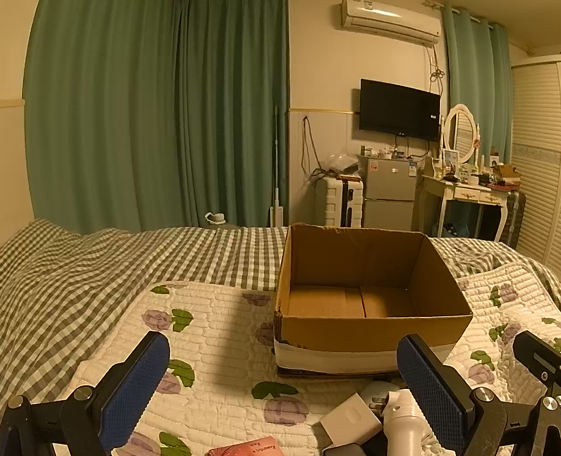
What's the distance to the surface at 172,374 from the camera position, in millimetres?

267

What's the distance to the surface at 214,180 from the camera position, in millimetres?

2311

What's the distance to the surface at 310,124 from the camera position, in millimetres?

2137

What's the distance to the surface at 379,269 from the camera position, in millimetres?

428

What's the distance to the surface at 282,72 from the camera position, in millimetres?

2022

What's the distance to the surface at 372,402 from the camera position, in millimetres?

252

